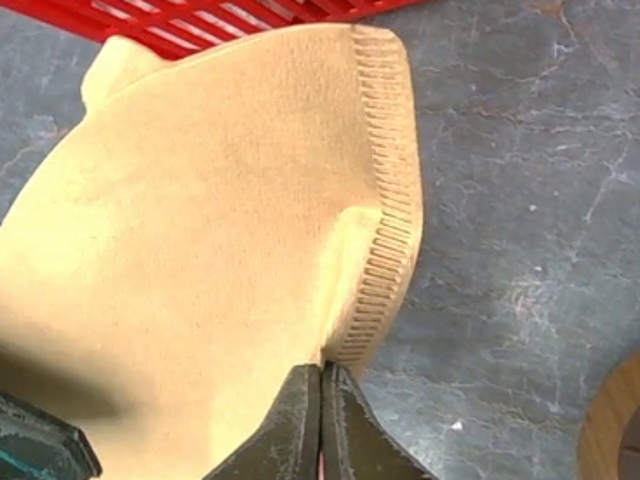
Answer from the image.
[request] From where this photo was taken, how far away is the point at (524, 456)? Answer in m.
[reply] 0.295
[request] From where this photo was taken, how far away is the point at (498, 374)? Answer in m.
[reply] 0.307
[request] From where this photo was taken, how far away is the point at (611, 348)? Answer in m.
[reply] 0.287
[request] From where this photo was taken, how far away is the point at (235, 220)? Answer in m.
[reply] 0.143
